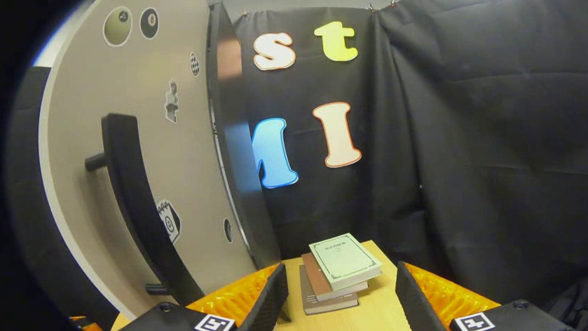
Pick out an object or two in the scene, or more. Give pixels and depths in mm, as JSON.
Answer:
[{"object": "open cabinet door", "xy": [171, 149], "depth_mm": 210}]

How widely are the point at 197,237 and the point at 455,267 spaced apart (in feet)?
2.821

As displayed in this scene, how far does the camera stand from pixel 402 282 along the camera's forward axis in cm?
11.1

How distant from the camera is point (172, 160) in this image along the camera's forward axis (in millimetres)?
208

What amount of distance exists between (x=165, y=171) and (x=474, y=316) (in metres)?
0.248

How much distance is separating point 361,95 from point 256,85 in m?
0.441

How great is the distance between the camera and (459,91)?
56.8 centimetres

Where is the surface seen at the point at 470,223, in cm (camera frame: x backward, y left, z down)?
(-56.4, -58.8, 22.3)

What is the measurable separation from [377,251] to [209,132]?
2.407ft

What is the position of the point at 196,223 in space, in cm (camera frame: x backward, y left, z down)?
(-23.1, 11.3, 7.1)

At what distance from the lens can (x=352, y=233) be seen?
0.908m

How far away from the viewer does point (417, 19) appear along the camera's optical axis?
656 mm

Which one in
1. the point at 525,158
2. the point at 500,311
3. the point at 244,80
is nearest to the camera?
the point at 500,311

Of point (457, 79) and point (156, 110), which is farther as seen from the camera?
point (457, 79)

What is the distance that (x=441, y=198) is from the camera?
672mm

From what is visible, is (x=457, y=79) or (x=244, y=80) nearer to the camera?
(x=457, y=79)

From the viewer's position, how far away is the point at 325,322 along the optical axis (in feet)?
1.542

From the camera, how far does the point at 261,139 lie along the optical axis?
83.3 centimetres
